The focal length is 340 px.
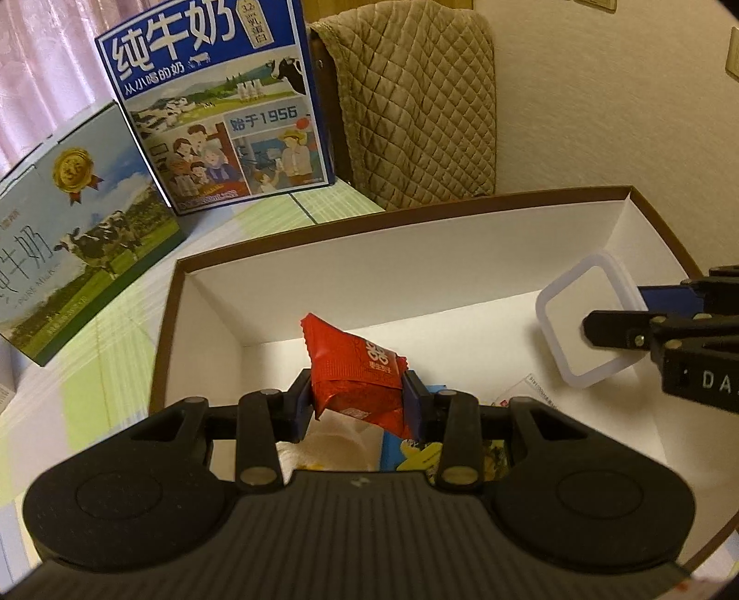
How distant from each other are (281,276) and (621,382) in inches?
11.38

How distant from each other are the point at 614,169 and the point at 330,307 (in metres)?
0.621

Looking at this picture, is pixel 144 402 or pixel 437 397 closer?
pixel 437 397

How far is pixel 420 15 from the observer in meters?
0.429

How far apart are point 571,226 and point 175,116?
405 millimetres

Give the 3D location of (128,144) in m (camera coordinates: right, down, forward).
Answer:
(-0.237, -0.153, 0.268)

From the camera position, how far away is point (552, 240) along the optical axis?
235 millimetres

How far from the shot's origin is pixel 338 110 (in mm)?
449

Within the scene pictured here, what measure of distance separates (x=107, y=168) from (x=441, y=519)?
38.5cm

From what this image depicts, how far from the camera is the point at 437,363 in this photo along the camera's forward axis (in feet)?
0.868

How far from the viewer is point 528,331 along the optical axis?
270mm

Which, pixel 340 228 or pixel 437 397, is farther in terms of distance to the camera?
pixel 340 228

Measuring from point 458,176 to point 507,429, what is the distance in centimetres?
69.6

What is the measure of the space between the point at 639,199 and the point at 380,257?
211 mm

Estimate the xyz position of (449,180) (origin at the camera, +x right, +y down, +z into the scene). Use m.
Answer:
(0.188, -0.242, 0.688)

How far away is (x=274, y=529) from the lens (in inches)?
1.79

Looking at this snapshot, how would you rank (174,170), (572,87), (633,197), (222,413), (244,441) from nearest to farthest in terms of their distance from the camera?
(244,441) → (222,413) → (633,197) → (174,170) → (572,87)

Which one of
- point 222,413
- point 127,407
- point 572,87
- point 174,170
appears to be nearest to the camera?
point 222,413

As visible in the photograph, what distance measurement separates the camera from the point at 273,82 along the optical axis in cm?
30.0

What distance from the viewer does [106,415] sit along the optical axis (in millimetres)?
259

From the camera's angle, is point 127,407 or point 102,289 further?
point 102,289

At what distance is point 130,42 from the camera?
223 millimetres

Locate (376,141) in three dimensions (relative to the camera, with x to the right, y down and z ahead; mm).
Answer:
(25, -245, 514)
